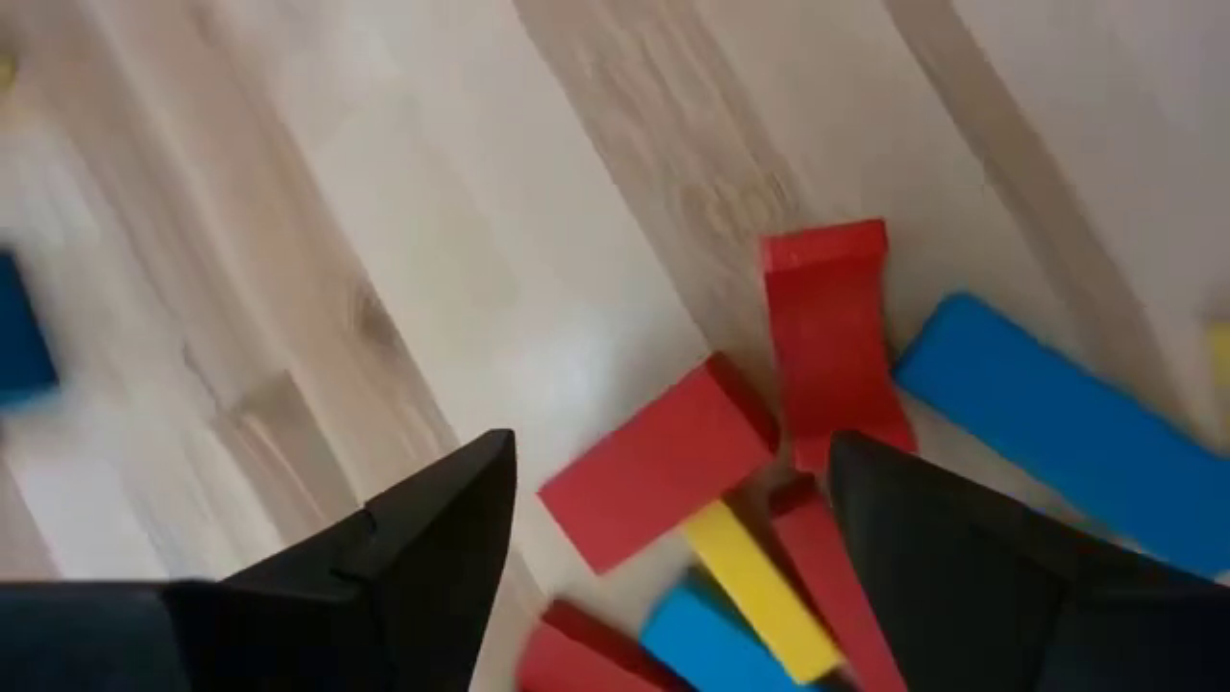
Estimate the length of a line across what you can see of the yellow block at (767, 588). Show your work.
True size ≈ 1.5 cm
Edge pixels: (740, 610), (783, 577)
Size in pixels = √((783 - 740)² + (610 - 577)²) = 54 px
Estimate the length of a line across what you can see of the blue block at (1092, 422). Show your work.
True size ≈ 3.0 cm
Edge pixels: (1050, 486), (1115, 388)
Size in pixels = √((1115 - 1050)² + (486 - 388)²) = 118 px
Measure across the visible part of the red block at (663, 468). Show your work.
True size ≈ 3.0 cm
Edge pixels: (628, 421), (695, 510)
Size in pixels = √((695 - 628)² + (510 - 421)²) = 111 px
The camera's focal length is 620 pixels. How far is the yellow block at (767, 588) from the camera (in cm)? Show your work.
Distance from the camera = focal length × true size / size in pixels = 620 × 1.5 / 54 = 17.2 cm
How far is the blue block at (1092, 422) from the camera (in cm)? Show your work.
Distance from the camera = focal length × true size / size in pixels = 620 × 3.0 / 118 = 15.8 cm
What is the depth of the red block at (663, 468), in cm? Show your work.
Distance from the camera = focal length × true size / size in pixels = 620 × 3.0 / 111 = 16.8 cm
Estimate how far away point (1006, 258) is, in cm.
17.4
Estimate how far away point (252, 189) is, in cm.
21.8
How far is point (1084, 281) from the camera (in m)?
0.17
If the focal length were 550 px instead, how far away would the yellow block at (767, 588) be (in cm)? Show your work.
Distance from the camera = focal length × true size / size in pixels = 550 × 1.5 / 54 = 15.3 cm
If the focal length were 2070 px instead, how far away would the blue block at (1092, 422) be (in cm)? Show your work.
Distance from the camera = focal length × true size / size in pixels = 2070 × 3.0 / 118 = 52.6 cm
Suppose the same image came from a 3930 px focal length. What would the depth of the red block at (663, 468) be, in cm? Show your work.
Distance from the camera = focal length × true size / size in pixels = 3930 × 3.0 / 111 = 106.2 cm
